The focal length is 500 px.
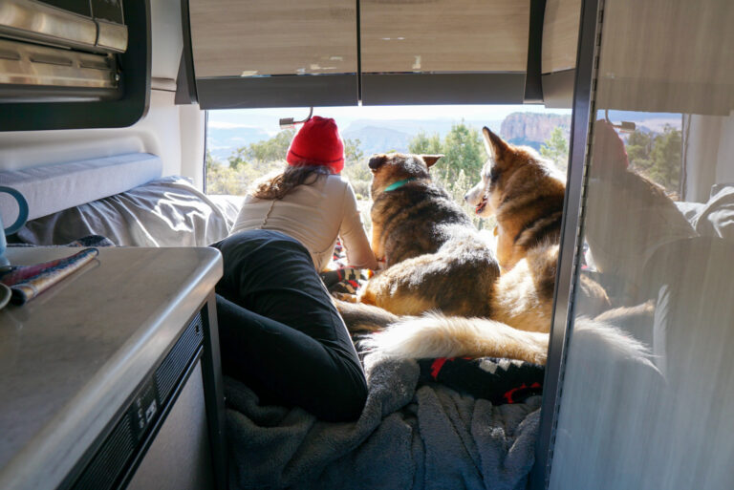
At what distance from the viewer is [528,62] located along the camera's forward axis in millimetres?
2256

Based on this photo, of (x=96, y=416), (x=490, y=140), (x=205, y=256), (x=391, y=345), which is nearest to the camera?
(x=96, y=416)

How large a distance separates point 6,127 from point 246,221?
1.05m

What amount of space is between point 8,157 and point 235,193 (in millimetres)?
1506

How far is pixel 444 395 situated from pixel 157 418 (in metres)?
0.67

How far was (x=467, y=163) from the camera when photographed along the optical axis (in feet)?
8.71

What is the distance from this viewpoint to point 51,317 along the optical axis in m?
0.57

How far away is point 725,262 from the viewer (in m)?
0.51

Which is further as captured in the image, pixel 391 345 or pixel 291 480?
pixel 391 345

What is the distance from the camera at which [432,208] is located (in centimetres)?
204

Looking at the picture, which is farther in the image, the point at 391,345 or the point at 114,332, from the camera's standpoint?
the point at 391,345

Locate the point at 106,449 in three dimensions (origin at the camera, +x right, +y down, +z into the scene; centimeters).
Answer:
(-25, 19, 47)

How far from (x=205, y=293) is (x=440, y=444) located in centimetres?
55

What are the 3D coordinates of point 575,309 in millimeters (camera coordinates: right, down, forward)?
(357, 111, 854)

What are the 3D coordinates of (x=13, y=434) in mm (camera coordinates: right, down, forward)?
(-260, 140, 368)

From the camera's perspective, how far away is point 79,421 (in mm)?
410

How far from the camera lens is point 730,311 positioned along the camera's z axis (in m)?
0.50

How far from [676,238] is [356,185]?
2.27m

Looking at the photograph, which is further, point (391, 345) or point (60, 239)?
point (60, 239)

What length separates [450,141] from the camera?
2592 mm

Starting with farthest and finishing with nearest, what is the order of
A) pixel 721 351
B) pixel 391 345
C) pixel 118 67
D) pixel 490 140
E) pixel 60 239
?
pixel 490 140, pixel 60 239, pixel 391 345, pixel 118 67, pixel 721 351

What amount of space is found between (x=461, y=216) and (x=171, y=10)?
155 cm

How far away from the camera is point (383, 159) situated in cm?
226
